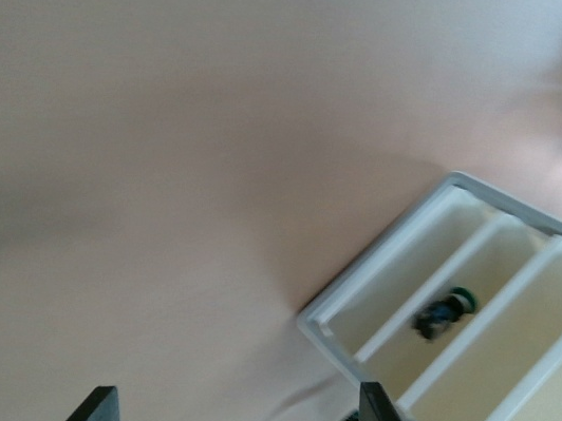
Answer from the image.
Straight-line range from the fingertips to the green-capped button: 41 centimetres.
